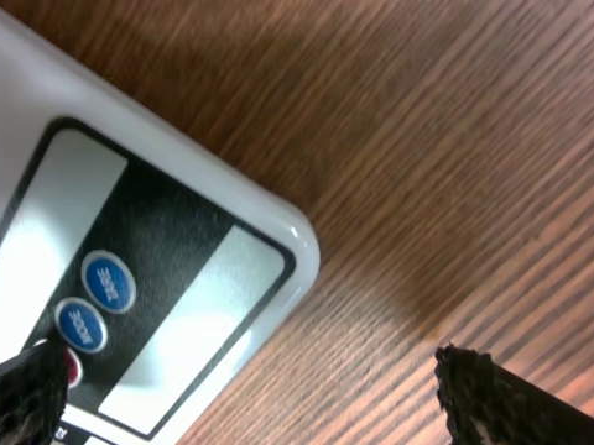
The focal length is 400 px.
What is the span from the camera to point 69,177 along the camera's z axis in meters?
0.072

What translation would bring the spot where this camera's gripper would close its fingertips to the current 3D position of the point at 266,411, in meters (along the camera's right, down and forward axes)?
(0.001, 0.021, 0.022)

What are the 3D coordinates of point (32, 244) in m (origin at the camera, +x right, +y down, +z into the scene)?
(-0.054, 0.004, 0.077)

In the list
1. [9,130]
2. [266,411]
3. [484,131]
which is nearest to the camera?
[9,130]

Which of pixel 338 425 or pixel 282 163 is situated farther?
pixel 338 425

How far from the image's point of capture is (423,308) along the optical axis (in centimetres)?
10.6

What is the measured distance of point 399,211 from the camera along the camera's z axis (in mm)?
98

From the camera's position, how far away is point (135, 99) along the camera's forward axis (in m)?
0.088

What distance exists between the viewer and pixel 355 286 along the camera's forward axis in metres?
0.104

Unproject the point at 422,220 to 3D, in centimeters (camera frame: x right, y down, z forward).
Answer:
(3.0, 0.0, 9.8)

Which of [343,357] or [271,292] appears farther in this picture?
[343,357]

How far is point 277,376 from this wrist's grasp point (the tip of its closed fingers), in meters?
0.020

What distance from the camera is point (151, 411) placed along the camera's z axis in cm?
9.6

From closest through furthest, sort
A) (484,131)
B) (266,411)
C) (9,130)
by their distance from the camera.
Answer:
1. (9,130)
2. (484,131)
3. (266,411)

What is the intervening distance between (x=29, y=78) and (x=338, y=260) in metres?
0.075

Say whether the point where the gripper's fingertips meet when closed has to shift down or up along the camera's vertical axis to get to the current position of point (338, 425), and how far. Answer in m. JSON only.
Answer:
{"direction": "down", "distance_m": 0.026}

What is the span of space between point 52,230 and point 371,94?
72 millimetres

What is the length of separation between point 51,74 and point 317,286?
7.4cm

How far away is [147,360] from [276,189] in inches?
1.96

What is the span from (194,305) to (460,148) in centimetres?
6.8

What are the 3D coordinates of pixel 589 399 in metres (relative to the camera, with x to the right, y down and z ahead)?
(0.080, 0.049, 0.116)

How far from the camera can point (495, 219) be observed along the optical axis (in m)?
0.098

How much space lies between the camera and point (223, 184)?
7.8 cm

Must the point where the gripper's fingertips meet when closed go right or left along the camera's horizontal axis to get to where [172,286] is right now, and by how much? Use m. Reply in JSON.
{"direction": "left", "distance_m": 0.017}

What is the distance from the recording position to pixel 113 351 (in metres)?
0.089
